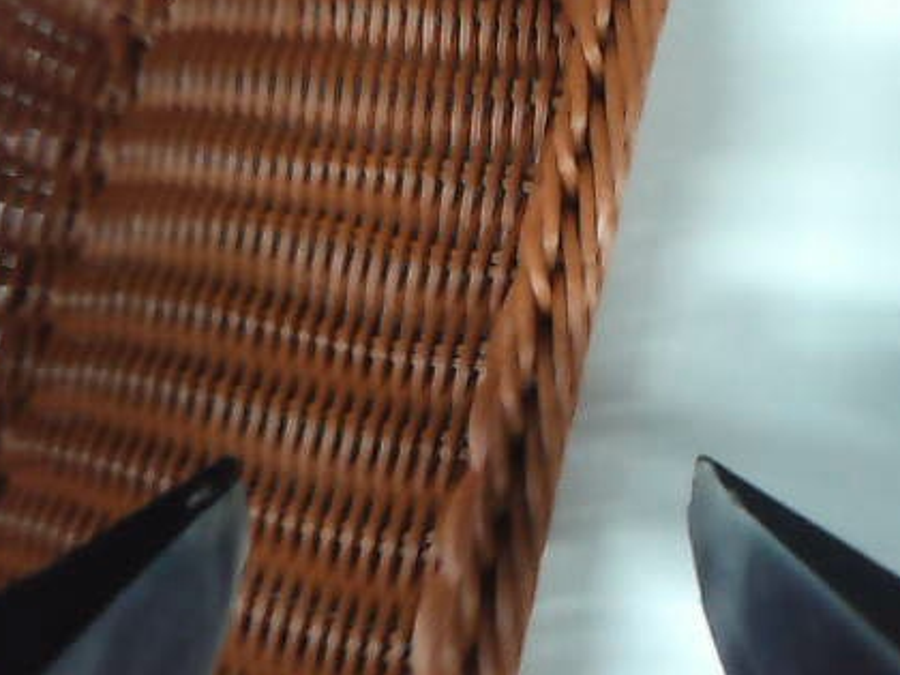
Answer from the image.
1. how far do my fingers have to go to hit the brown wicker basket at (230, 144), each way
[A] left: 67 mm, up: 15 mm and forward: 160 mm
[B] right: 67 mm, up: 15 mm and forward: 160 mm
[A]
